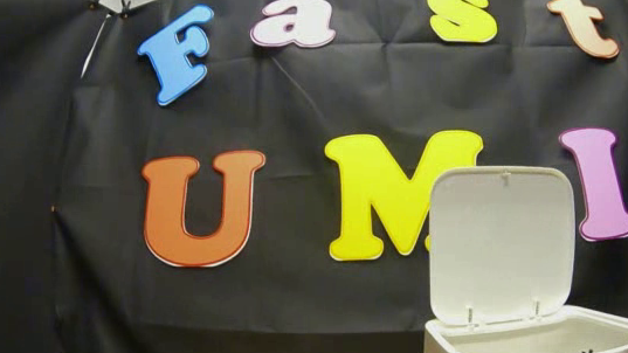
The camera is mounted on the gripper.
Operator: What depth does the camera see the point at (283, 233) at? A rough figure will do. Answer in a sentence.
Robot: The point at (283, 233) sits 75 cm from the camera.
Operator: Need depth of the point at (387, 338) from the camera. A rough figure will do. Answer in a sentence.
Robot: The point at (387, 338) lies at roughly 66 cm from the camera.
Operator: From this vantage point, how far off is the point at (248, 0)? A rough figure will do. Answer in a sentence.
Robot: The z-distance from the camera to the point at (248, 0) is 92 cm.
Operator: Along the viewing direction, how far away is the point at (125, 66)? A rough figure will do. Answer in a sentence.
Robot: The camera is separated from the point at (125, 66) by 91 cm.
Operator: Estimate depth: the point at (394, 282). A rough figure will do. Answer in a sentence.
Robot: In camera coordinates, the point at (394, 282) has a depth of 69 cm.
